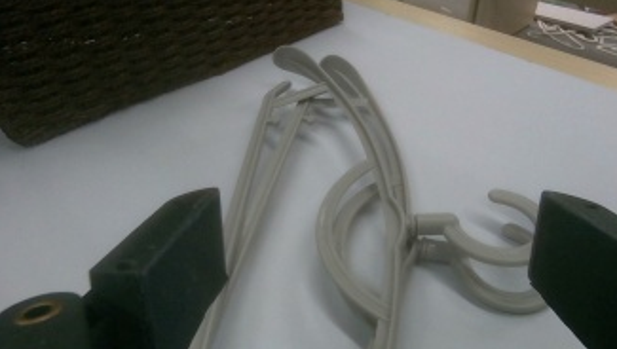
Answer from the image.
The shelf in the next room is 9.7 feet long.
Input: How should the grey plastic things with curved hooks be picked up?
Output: Gently by a slim bar, without tangling
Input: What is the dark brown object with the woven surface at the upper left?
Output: A wicker-style basket
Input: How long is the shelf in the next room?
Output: The shelf in the next room is 9.7 feet long.
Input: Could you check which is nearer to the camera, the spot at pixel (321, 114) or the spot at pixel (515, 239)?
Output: spot at pixel (515, 239)
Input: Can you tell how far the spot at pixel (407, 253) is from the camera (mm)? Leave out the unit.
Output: 237
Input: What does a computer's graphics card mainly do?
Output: Renders images for the display
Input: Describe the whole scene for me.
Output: Grey plastic hangers with curved hooks lie on a white surface, between two dark gripper fingers. A dark brown woven basket sits behind them at the upper left. A light wooden edge runs along the far side, with some clutter beyond it.
